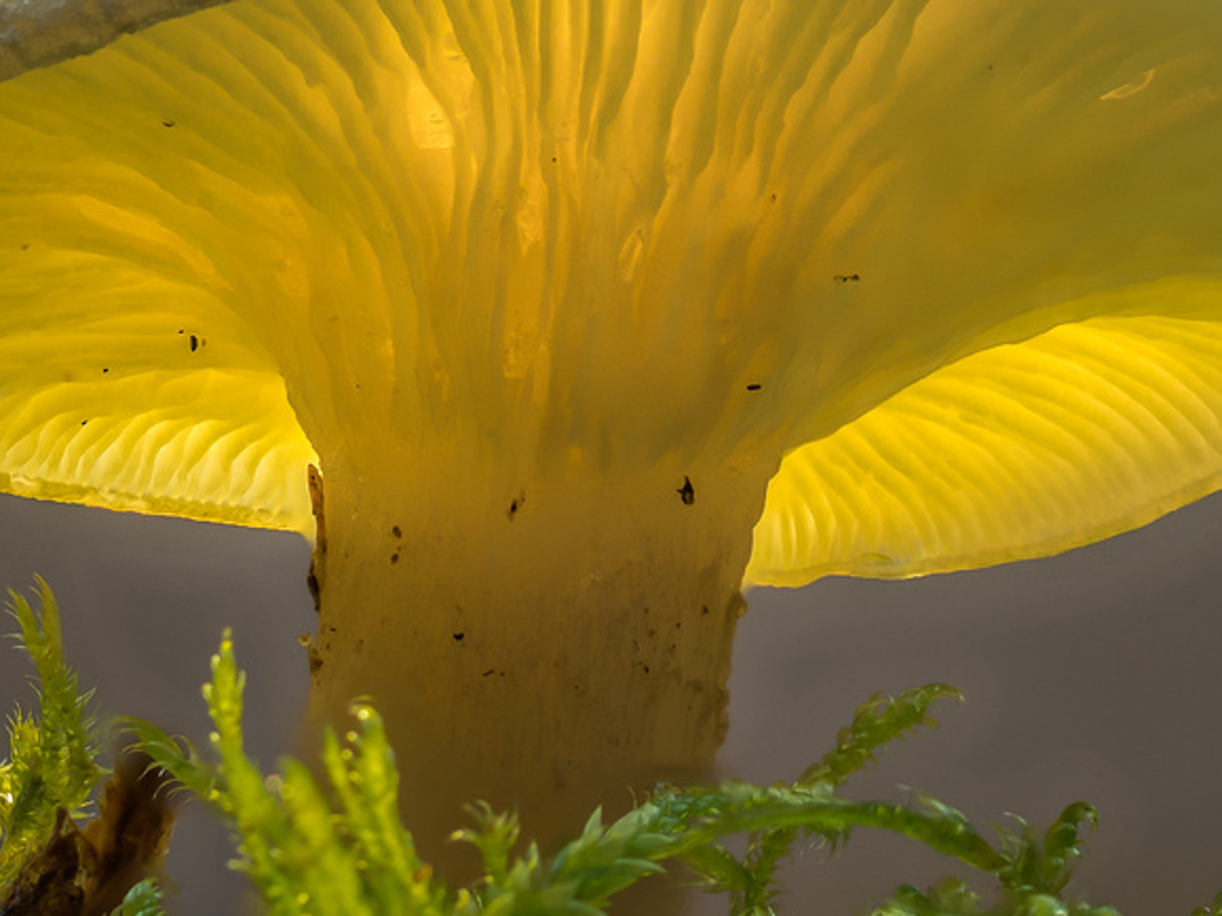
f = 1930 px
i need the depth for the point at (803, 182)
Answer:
5.2 cm
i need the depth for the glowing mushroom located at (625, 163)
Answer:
5.0 cm
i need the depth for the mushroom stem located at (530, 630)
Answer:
5.1 cm
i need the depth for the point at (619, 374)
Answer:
5.1 cm
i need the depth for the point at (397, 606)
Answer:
5.2 cm
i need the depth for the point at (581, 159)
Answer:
5.0 cm
